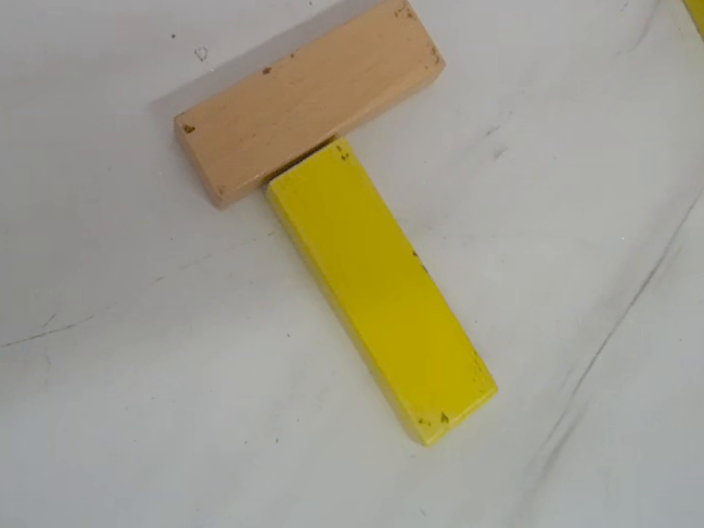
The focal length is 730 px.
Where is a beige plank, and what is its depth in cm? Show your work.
Pixel: (307, 100)
Edges: (190, 163), (421, 23)
Apparent size = sqrt((421 - 190)^2 + (163 - 23)^2) = 270 px
Physical size: about 8.9 cm
Distance = focal length * physical size / apparent size = 730 * 8.9 / 270 = 24.1 cm
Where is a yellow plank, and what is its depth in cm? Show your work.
Pixel: (381, 293)
Edges: (303, 161), (461, 422)
Apparent size = sqrt((461 - 303)^2 + (422 - 161)^2) = 305 px
Physical size: about 8.9 cm
Distance = focal length * physical size / apparent size = 730 * 8.9 / 305 = 21.3 cm
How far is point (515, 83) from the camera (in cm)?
26.4
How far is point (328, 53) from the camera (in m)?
0.240
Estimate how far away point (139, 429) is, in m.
0.220
